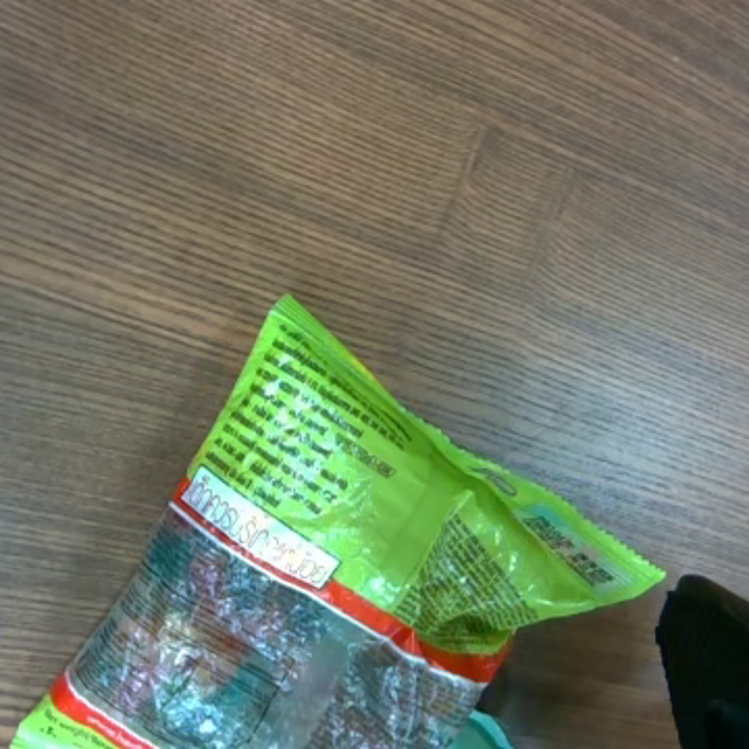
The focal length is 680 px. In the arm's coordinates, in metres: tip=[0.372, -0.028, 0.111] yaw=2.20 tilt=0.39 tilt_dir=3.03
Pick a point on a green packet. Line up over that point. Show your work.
Green packet: pixel (358, 554)
Spot straight below the gripper: (228, 427)
Gap right in the picture ≈ 0.033 m
Gap up in the picture ≈ -0.033 m
Picture right, in the arm's axes = (cos(yaw), sin(yaw)) = (cos(2.20), sin(2.20)) = (-0.589, 0.808)
Picture up, in the arm's axes = (-sin(yaw), cos(yaw)) = (-0.808, -0.589)
Move = gap right × picture right + gap up × picture up = 0.033 × (-0.589, 0.808) + (-0.033) × (-0.808, -0.589) = (0.007, 0.046) m
Target = tip + move = (0.372, -0.028) + (0.007, 0.046) = (0.379, 0.018) m
Length of the move = √(0.007² + 0.046²) = 0.047 m
Already lined up (within 0.02 m)? 0.047 ≥ 0.02, so no
